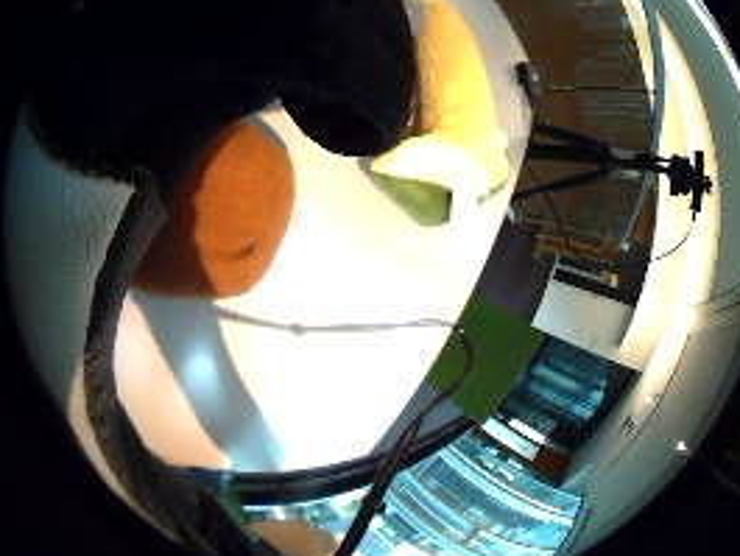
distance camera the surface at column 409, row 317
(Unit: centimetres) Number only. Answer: 23.7
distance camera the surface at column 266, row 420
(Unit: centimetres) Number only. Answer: 18.4
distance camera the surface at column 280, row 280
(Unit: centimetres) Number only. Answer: 14.3
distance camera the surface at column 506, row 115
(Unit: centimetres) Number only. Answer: 20.8
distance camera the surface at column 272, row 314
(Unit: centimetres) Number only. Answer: 14.8
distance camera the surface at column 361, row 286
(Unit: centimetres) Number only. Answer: 18.3
